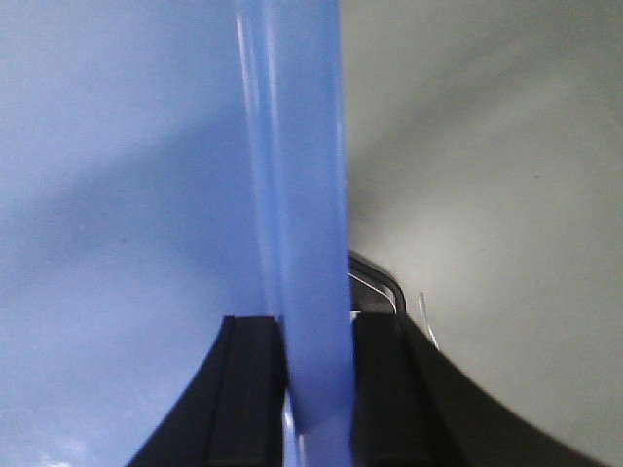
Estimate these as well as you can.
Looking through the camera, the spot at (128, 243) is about 14.5 centimetres away.
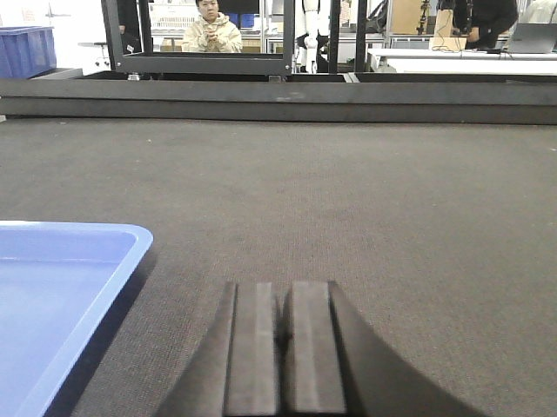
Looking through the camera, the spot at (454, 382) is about 27.9 centimetres away.
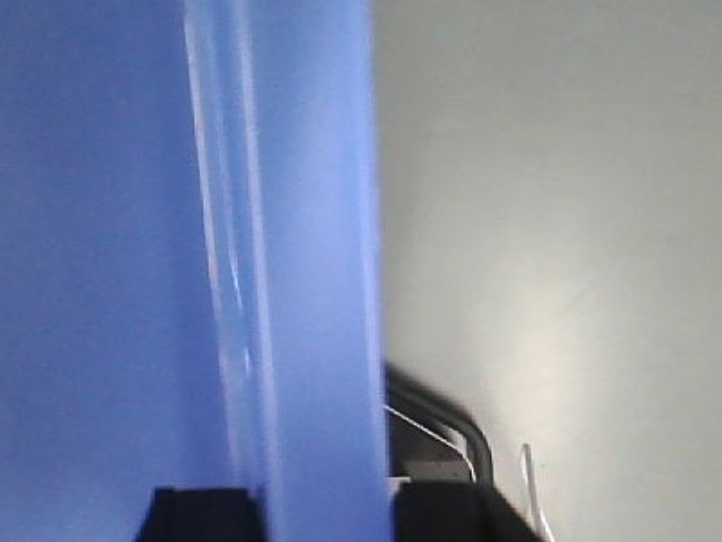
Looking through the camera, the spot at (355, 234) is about 10.0 centimetres away.
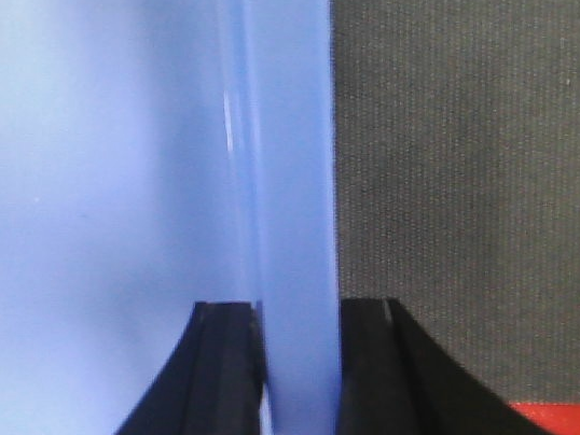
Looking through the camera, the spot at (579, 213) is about 19.8 centimetres away.
